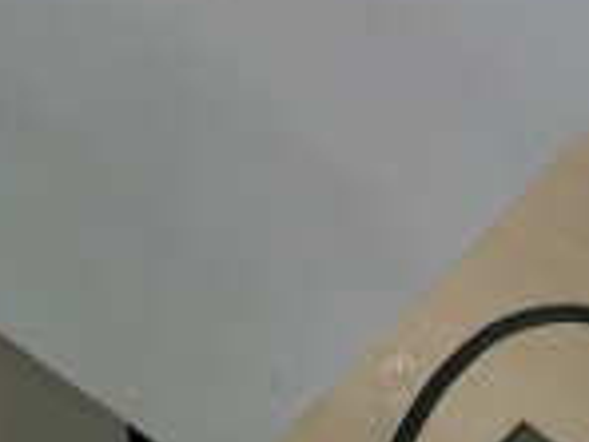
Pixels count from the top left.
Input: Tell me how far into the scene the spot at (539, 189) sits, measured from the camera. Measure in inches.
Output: 13.6
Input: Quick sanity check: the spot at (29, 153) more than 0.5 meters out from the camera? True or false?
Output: False.
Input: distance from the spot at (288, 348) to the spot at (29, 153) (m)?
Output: 0.122
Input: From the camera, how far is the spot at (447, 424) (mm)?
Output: 381
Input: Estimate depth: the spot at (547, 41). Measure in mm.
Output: 305
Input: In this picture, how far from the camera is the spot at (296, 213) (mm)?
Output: 319
